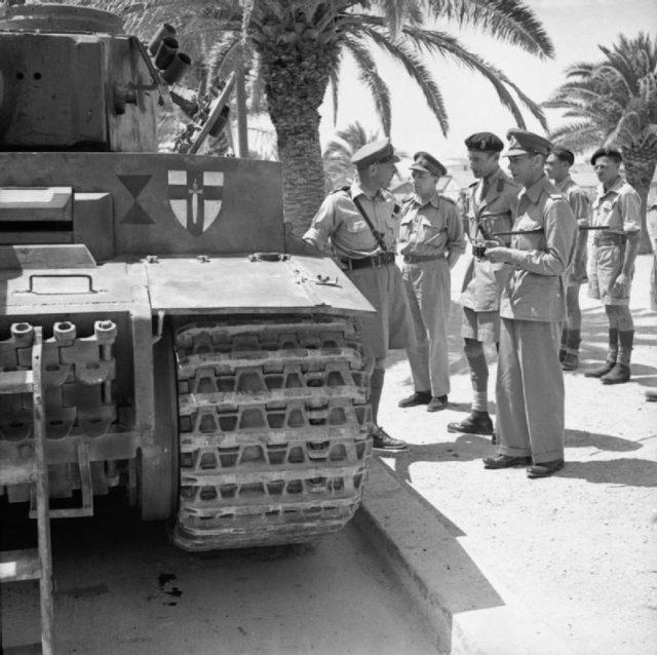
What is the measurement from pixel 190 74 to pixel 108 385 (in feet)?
44.5

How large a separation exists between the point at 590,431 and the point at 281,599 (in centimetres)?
325

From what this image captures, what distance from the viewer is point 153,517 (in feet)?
13.0

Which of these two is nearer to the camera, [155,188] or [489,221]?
[155,188]

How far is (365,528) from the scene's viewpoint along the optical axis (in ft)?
16.4

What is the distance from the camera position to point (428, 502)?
5230 mm

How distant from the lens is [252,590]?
427 cm

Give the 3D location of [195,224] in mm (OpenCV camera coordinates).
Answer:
(-589, -457, 4348)

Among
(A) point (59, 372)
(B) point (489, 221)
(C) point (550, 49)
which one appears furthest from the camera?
(C) point (550, 49)

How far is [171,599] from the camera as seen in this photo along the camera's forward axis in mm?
4191

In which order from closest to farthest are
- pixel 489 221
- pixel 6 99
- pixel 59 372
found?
pixel 59 372
pixel 6 99
pixel 489 221

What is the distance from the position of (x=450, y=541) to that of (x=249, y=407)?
4.61 ft

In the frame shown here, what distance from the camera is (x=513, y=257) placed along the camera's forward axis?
17.9 feet

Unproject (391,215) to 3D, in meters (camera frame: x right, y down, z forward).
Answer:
(0.41, -0.73, 6.41)

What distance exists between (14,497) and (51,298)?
76 centimetres

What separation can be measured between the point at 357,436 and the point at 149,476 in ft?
2.66

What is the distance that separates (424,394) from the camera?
7.75 m

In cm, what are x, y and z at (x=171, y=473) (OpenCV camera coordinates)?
(-60, 56, 378)

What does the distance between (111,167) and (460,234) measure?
3.63 metres

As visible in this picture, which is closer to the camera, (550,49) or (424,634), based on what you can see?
(424,634)

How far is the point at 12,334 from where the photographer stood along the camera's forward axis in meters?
3.19

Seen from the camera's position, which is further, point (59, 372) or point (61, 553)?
point (61, 553)

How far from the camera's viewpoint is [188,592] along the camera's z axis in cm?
425
